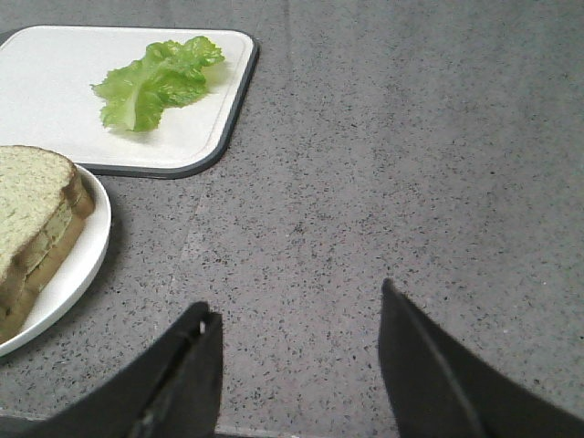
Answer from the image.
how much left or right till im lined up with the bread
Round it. left 7 inches
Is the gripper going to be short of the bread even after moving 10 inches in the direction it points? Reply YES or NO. NO
